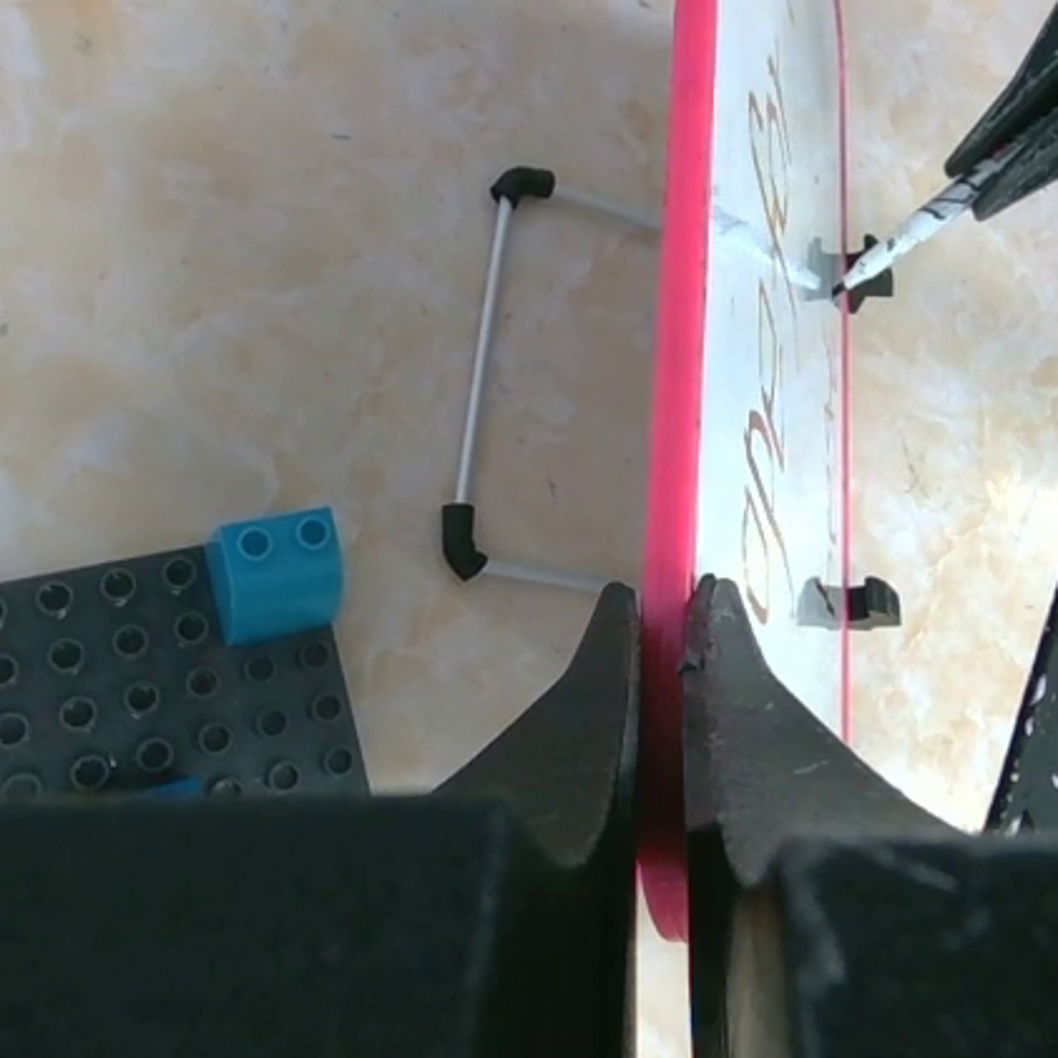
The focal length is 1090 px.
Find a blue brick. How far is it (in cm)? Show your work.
Position in the image: (272, 554)
Endpoints: (215, 588), (340, 563)
Size in pixels = √((340 - 215)² + (588 - 563)²) = 127 px
Physical size ≈ 3.4 cm
Distance = focal length · physical size / size in pixels = 1090 · 3.4 / 127 = 29.2 cm
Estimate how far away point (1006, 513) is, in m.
0.500
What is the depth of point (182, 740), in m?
0.303
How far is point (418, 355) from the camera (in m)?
0.377
